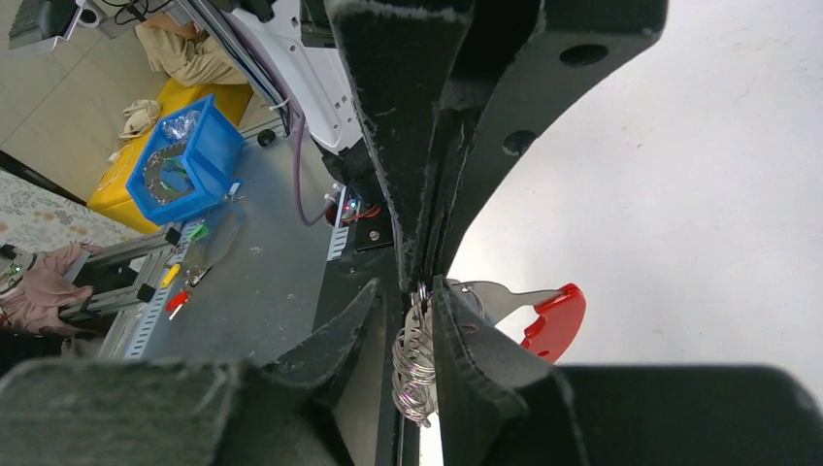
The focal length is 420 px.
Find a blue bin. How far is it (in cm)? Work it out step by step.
Location: (215, 140)
Opposite edges: (131, 195), (239, 132)
Size in the image = sqrt((239 - 131)^2 + (195 - 132)^2) = 125 px
True size ≈ 24.5 cm
Distance = focal length * true size / size in the image = 420 * 24.5 / 125 = 82.3 cm
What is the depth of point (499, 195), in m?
0.534
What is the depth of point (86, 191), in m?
2.366
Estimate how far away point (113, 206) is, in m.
2.258
